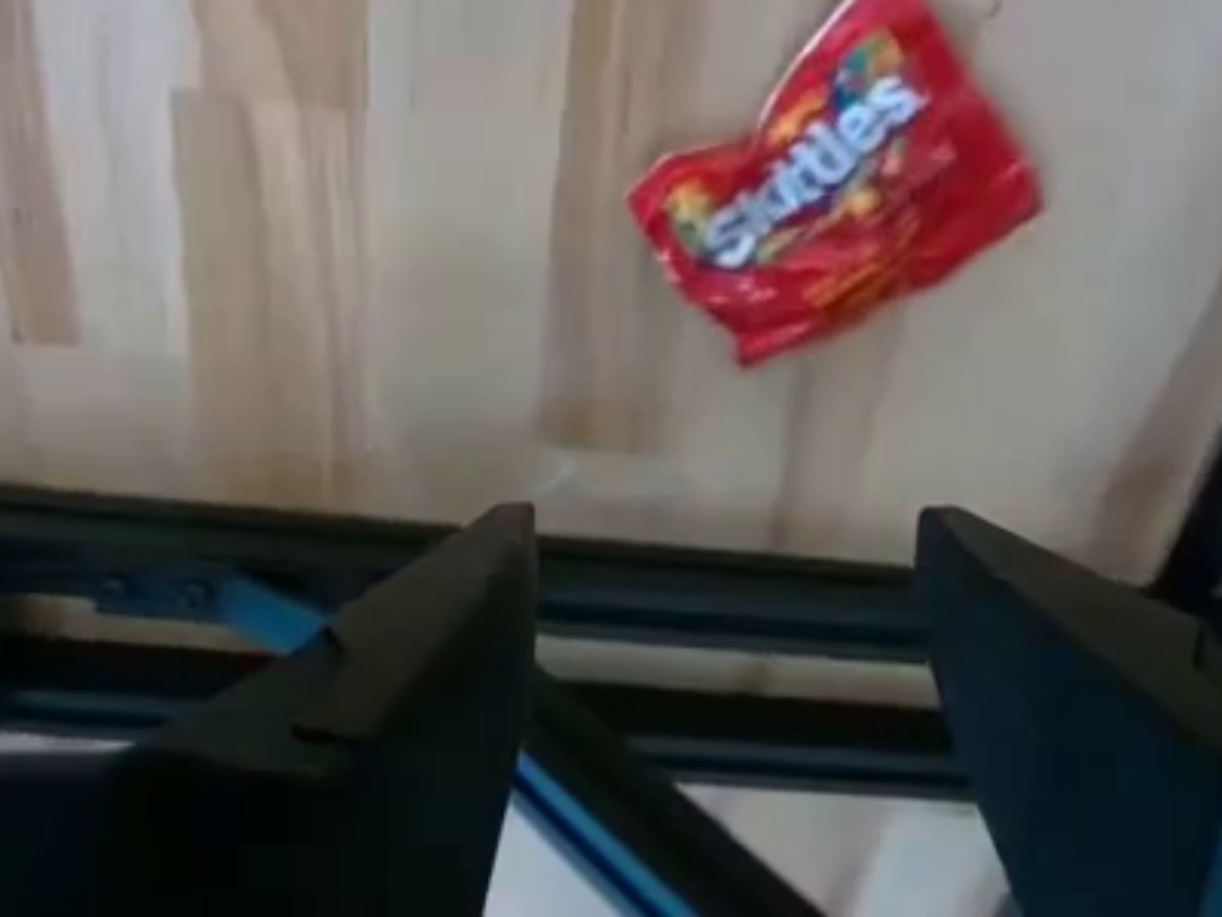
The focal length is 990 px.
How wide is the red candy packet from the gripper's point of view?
80 millimetres
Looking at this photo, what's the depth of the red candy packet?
225 millimetres
